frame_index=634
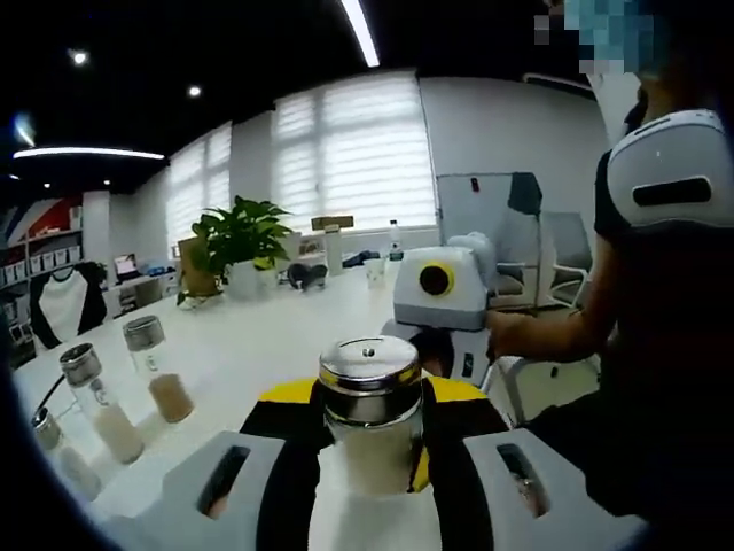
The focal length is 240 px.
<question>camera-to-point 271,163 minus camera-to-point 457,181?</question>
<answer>1.4 feet more distance.</answer>
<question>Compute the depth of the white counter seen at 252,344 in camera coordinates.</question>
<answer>Somewhere near 1.3 feet.</answer>
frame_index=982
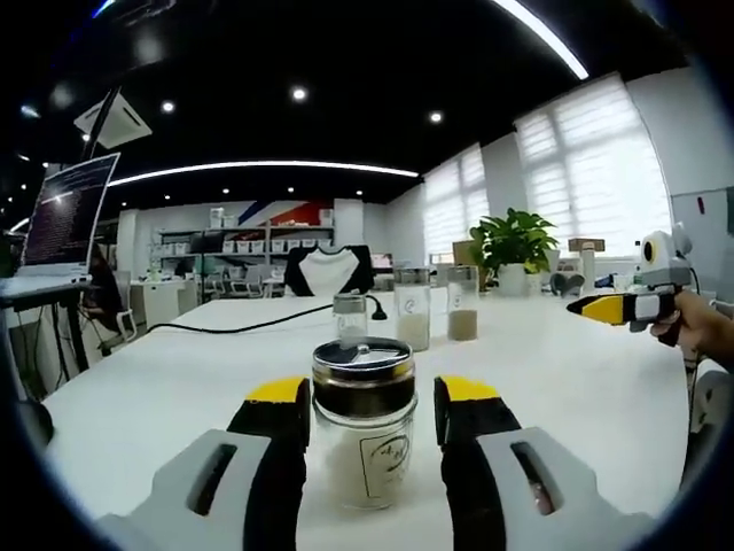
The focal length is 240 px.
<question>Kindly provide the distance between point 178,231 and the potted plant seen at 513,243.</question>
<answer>Roughly 18.3 feet in a straight line.</answer>
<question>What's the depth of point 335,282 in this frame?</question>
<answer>4.0 feet or so.</answer>
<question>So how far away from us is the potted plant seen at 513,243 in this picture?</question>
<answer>It's about 2.7 feet away.</answer>
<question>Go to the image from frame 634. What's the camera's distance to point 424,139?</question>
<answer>That's 6.7 feet.</answer>
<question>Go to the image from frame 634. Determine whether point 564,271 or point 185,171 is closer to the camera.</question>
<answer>Looks like point 564,271.</answer>
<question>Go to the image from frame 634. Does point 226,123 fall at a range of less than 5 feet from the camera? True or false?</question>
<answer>false</answer>
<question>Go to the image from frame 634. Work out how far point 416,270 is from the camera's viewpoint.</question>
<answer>Estimated at 0.6 feet.</answer>
